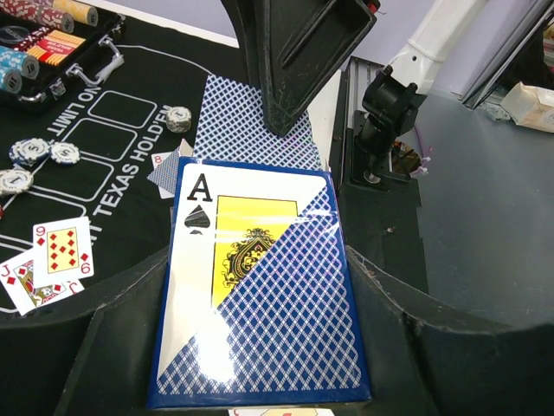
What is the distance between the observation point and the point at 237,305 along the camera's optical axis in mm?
82

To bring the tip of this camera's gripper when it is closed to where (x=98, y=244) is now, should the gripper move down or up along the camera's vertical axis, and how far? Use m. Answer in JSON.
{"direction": "down", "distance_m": 0.024}

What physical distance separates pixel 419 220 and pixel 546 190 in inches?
13.16

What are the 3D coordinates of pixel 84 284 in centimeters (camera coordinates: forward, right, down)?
(39.2, -22.2, 8.5)

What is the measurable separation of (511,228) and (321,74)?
0.570 m

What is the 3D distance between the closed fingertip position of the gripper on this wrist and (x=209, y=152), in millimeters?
52

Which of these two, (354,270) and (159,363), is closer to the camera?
(159,363)

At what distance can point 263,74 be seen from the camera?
17.6cm

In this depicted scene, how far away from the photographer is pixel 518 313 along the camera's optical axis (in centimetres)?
49.1

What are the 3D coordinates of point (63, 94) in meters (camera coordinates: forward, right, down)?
(0.556, -0.349, -0.194)

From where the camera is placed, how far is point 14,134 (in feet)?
1.620

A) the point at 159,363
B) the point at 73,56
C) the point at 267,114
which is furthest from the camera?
the point at 73,56

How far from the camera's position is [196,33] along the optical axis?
0.748 m

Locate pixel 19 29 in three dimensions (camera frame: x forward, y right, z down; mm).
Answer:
(616, -467, -333)

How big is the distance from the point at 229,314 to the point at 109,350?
4.4 centimetres

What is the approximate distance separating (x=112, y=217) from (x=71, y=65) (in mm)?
298

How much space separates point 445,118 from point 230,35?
0.524 m

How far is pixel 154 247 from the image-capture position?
17.17 inches

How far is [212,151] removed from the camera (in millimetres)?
159

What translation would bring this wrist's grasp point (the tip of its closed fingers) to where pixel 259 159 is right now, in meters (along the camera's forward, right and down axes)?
(0.013, -0.003, -0.042)

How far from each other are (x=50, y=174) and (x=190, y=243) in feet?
1.457

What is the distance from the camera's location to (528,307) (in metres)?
0.500

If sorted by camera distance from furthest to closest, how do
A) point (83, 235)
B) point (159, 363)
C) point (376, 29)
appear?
point (376, 29), point (83, 235), point (159, 363)

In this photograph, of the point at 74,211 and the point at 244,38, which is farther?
the point at 74,211

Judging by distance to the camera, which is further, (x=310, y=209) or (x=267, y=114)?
(x=267, y=114)

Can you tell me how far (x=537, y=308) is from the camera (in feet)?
1.648

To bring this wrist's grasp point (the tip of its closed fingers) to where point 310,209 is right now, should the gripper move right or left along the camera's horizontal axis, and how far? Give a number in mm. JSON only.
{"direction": "right", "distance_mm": 20}
